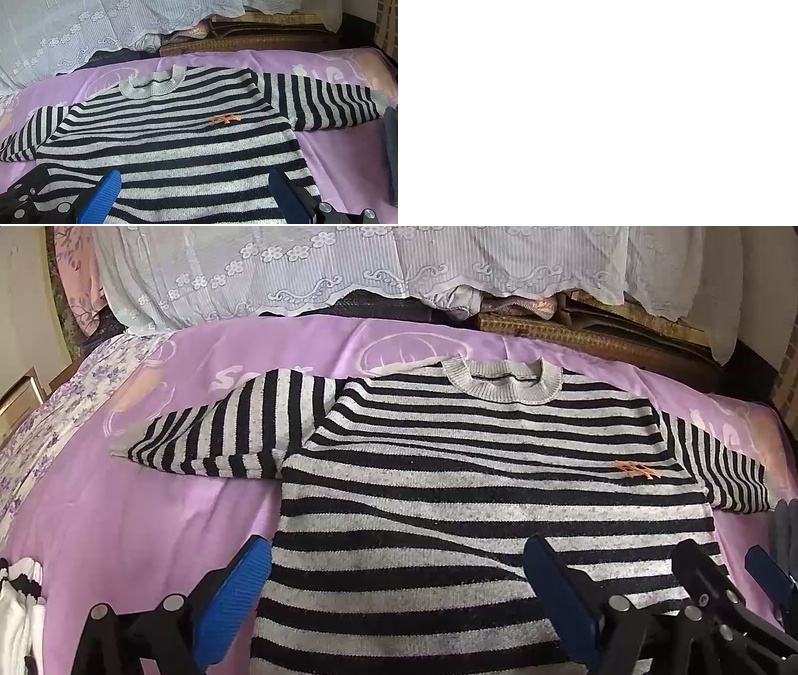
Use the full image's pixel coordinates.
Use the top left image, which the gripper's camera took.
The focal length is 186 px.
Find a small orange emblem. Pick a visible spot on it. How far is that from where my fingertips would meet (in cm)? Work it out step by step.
Where the fingertips would meet: pixel (197, 167), depth ≈ 12.9 cm
Small orange emblem: pixel (224, 119), depth ≈ 26.0 cm
Ahead = object depth - fingertip depth = 26.0 - 12.9 = 13.1 cm
Right of the fingertips ≈ 3.9 cm
Down from the fingertips ≈ -3.2 cm
Total distance = √(ahead² + right² + down²) = √(13.1² + 3.9² + (-3.2)²) = 14.0 cm
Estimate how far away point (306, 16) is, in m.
0.508
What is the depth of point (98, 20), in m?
0.547
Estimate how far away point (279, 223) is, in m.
0.145
